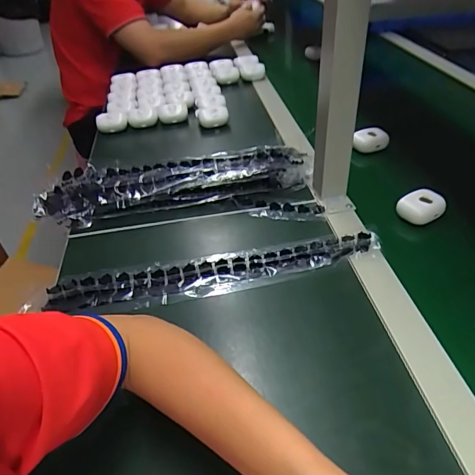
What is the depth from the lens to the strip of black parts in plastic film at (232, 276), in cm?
48.2
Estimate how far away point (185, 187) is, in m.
0.582
